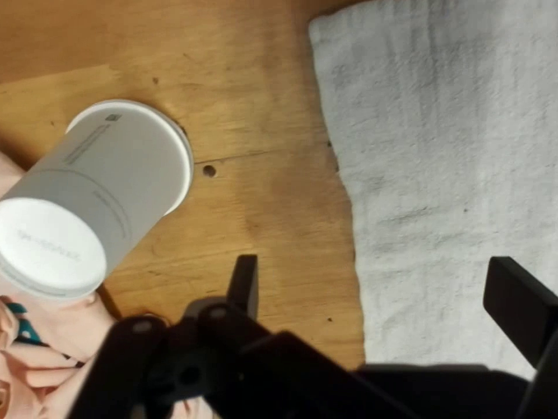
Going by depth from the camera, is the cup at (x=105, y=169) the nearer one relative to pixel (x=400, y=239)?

yes

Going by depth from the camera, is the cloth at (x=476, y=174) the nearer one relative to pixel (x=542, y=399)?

no

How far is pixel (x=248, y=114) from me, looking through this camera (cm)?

approx. 29.0 cm

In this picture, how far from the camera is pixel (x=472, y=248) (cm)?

approx. 32.5 cm

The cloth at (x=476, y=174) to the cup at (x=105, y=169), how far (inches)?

approx. 9.5 in

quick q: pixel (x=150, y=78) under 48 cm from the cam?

yes

